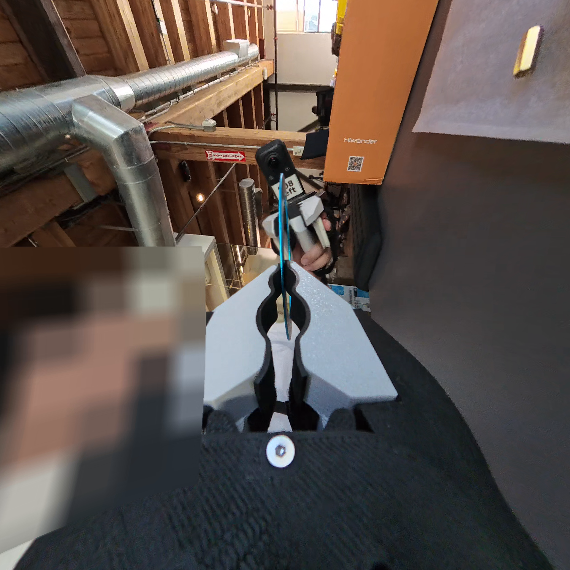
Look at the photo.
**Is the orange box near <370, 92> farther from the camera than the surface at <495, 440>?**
Yep.

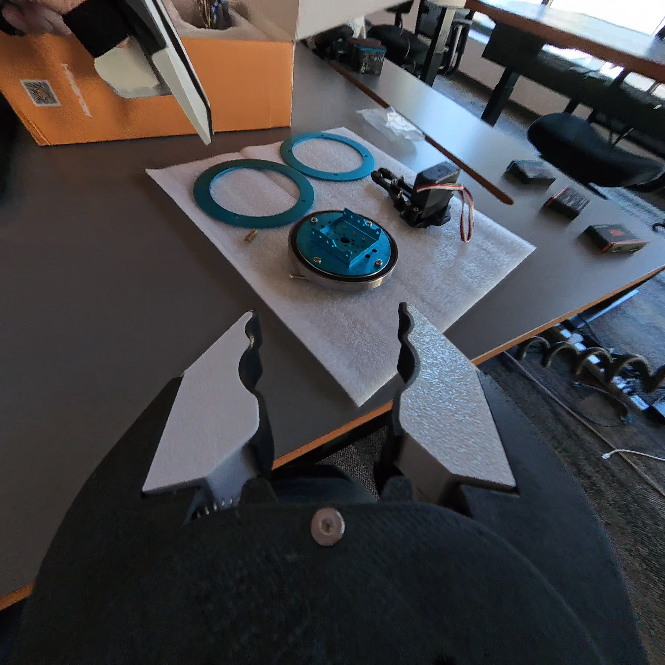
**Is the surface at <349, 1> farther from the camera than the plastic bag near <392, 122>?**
Nope.

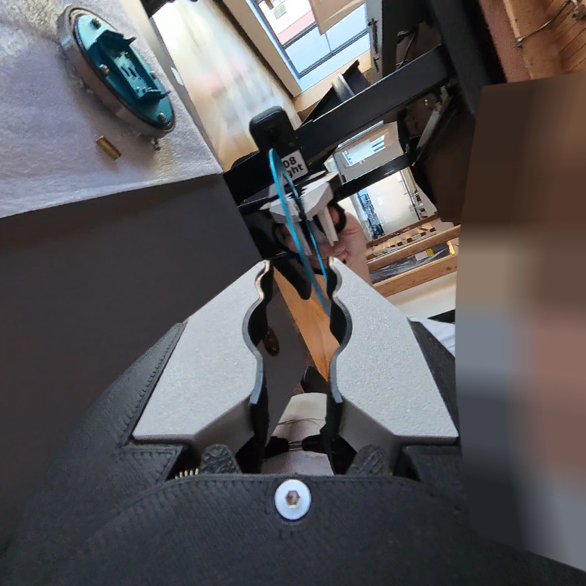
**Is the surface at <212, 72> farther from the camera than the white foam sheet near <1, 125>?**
Yep.

